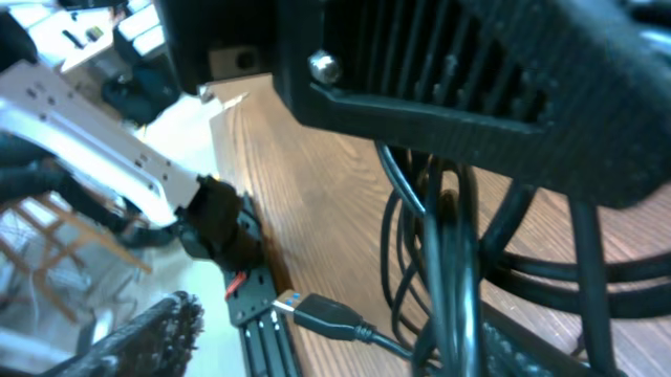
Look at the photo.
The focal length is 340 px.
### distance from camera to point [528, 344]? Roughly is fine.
about 7 centimetres

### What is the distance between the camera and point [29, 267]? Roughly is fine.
about 171 centimetres

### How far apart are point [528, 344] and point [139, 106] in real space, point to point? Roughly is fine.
about 404 centimetres

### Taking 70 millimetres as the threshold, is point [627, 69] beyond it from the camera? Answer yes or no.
no

